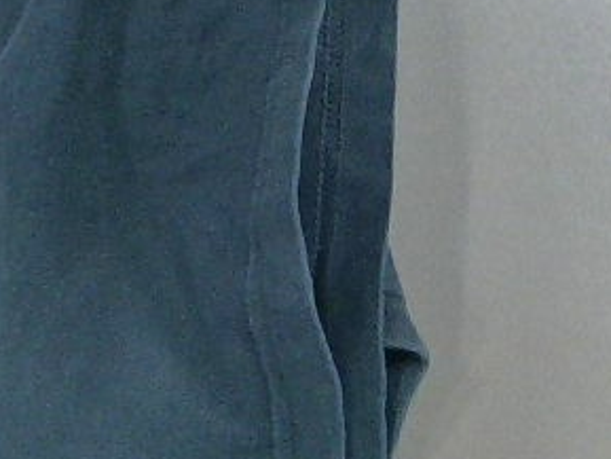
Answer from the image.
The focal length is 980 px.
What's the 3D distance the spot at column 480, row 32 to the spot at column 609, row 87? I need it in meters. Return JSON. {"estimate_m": 0.040}
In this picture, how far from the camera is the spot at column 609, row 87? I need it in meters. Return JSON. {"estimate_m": 0.282}
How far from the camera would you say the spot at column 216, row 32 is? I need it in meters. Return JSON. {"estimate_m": 0.296}
